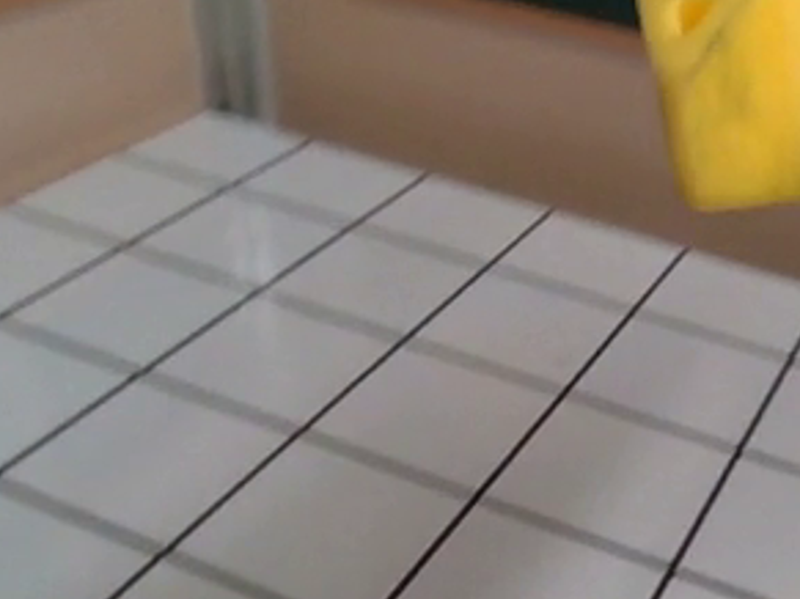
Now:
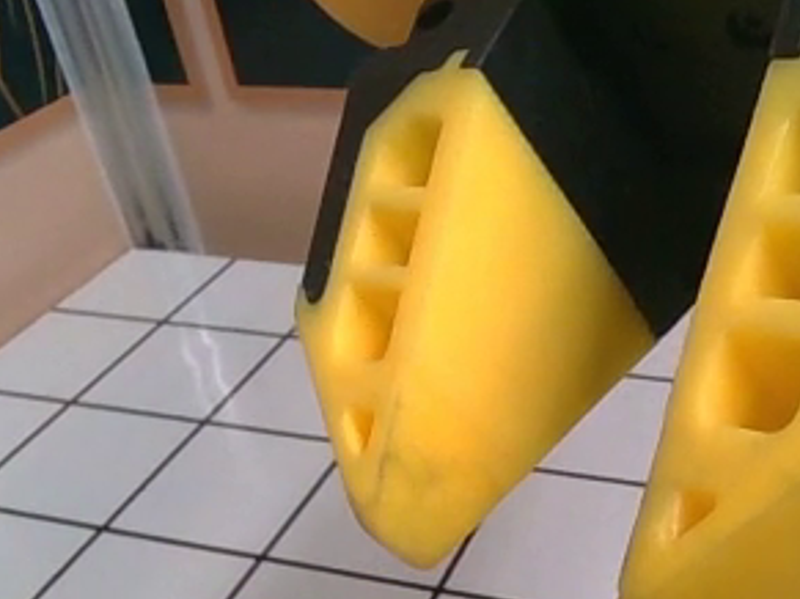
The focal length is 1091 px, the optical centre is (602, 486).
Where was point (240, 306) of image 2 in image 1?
[311, 186]
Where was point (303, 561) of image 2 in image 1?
[343, 443]
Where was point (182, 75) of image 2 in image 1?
out of view
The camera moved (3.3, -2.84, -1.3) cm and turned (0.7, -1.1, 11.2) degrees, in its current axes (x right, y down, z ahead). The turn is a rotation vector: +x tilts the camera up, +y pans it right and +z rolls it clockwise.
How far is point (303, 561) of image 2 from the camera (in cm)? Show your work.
Match in image 1: (343, 443)
Lens distortion: small
Corrected for the turn = (343, 443) rotated by (-0.7, 1.1, -11.2) degrees = (363, 505)
Shift in x = 363 - 303 = 60 px
Pixels from centre = 363 - 602 = -239 px
Depth = (focal length · move right - pixels from centre · move ahead) / shift = (1091 · 3.3 - (-239) · (-1.3)) / 60 = (3600.3 - 310.7) / 60 = 3289.6 / 60 = 54.8 cm
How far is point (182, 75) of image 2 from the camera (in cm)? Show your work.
Match in image 1: out of view, so can't triangulate
Estimated depth ≈ 82.8 cm
